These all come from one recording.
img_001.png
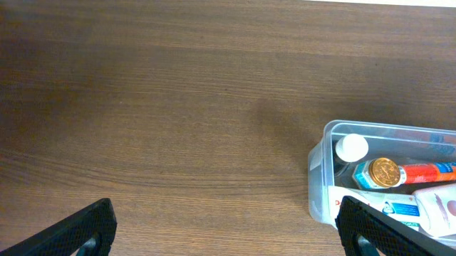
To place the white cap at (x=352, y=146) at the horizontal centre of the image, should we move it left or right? left
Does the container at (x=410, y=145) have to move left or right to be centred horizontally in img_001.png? left
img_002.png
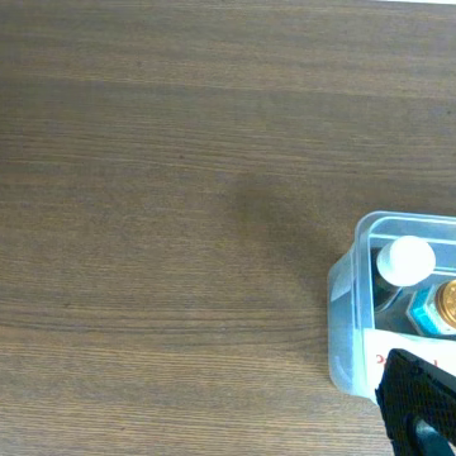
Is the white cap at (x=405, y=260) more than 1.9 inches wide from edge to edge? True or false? false
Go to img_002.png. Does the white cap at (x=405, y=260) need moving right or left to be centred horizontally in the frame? left
